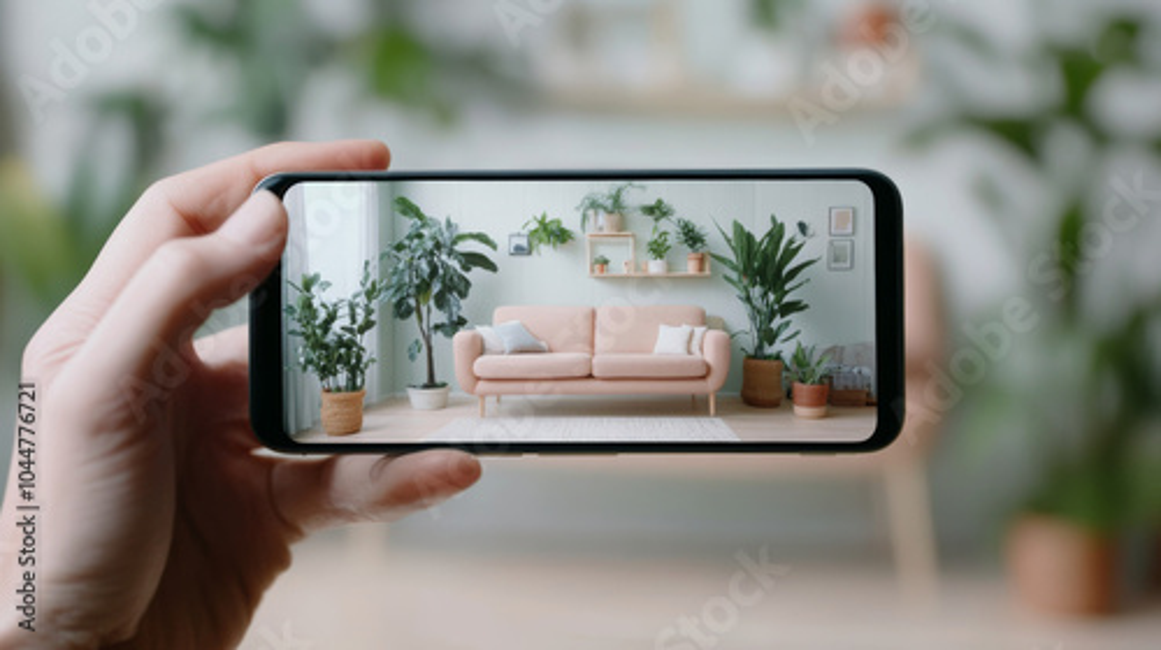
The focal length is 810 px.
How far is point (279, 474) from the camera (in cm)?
22.3
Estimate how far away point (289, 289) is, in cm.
19.1
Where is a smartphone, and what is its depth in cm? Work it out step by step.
Pixel: (581, 314)
Edges: (251, 319), (902, 305)
Span in pixels = √((902 - 251)² + (319 - 305)²) = 651 px
Real span ≈ 15.8 cm
Depth = focal length × real span / span in pixels = 810 × 15.8 / 651 = 19.7 cm
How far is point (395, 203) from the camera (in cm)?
19.6
